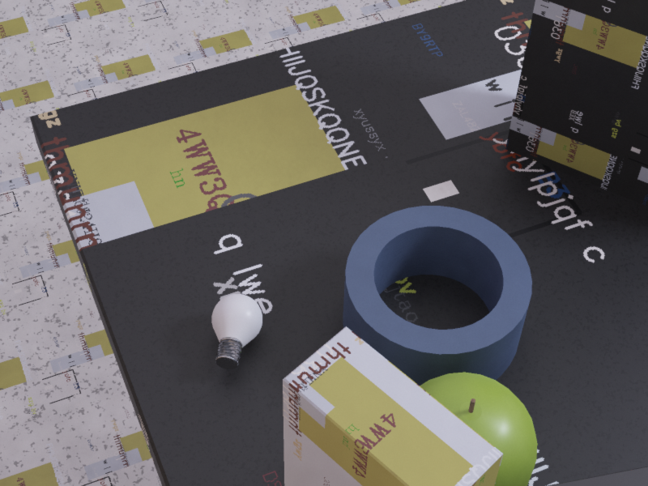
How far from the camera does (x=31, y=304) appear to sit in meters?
1.519

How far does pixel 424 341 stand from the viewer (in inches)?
25.64

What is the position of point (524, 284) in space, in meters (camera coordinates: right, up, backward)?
(0.117, -0.024, -0.677)

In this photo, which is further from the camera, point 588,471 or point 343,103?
point 343,103

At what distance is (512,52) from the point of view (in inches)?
34.47

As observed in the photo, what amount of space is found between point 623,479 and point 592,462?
9.1 centimetres

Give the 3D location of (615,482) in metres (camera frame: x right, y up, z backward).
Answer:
(0.142, -0.117, -0.568)

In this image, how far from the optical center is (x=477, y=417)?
59.3 centimetres

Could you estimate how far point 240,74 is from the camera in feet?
2.804

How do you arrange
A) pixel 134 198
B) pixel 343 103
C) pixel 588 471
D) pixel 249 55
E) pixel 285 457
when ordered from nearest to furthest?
pixel 285 457 → pixel 588 471 → pixel 134 198 → pixel 343 103 → pixel 249 55

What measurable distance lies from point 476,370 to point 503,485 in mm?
91

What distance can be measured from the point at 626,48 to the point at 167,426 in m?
0.353

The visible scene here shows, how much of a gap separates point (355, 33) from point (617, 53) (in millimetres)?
241

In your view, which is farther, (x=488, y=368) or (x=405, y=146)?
(x=405, y=146)

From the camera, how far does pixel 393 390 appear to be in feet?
1.577

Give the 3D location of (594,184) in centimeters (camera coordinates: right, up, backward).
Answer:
(18.4, 4.0, -79.1)

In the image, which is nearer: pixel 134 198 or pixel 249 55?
pixel 134 198

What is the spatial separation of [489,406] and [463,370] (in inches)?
2.54

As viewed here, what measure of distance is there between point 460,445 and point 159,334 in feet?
0.952

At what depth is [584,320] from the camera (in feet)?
2.366

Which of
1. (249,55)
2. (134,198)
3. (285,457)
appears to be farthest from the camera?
(249,55)

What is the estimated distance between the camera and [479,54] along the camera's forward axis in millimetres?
873

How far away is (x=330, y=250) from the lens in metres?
0.752
